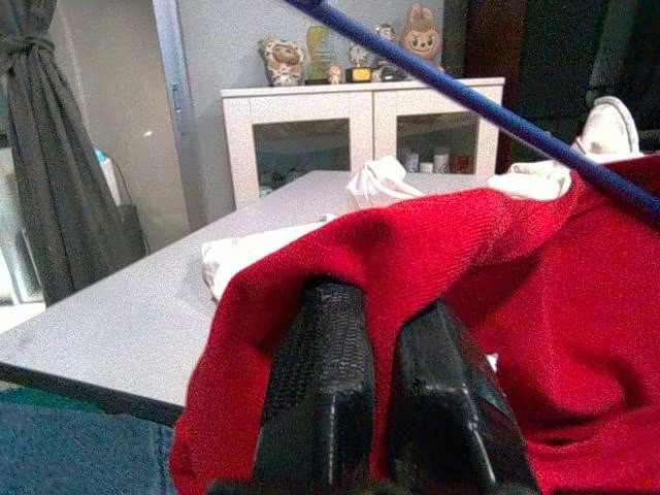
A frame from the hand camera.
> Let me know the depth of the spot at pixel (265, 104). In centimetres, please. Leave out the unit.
99.0
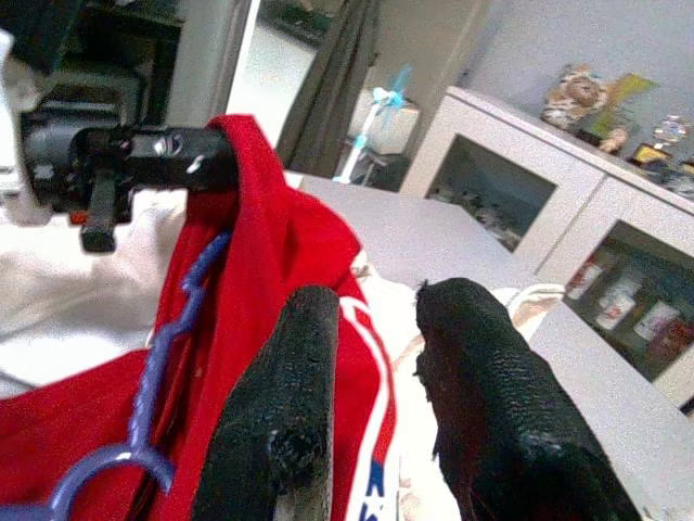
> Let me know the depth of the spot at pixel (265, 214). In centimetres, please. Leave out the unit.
20.9
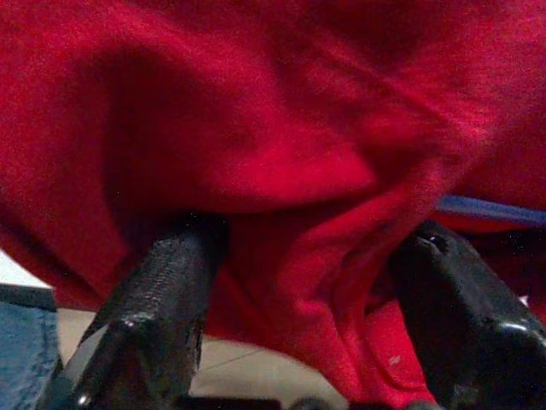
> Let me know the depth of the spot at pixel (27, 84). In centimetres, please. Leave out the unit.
6.8
